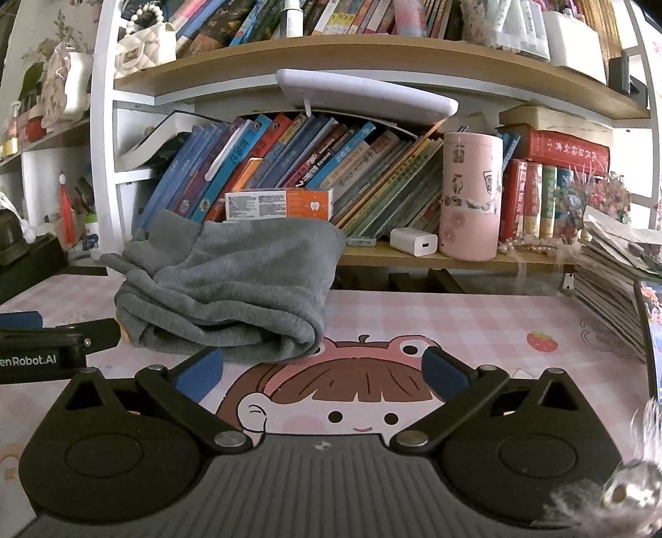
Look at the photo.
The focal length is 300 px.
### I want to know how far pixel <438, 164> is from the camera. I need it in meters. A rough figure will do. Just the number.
0.40

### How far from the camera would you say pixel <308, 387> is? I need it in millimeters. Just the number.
218

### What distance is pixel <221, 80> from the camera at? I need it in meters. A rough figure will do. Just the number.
0.43

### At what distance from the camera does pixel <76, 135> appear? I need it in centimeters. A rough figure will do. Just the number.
51

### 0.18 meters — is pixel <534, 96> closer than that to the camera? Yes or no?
No.

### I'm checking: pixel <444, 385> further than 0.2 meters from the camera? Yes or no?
No.

